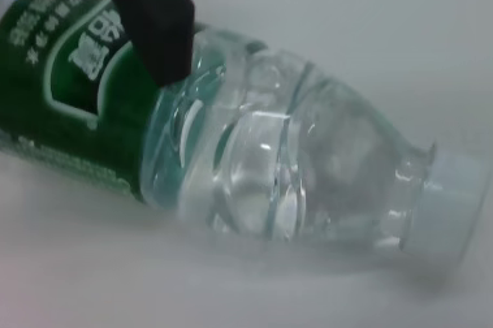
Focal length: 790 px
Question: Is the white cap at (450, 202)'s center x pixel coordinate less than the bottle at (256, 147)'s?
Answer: no

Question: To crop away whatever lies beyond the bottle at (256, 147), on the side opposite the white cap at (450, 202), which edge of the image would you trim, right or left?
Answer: left

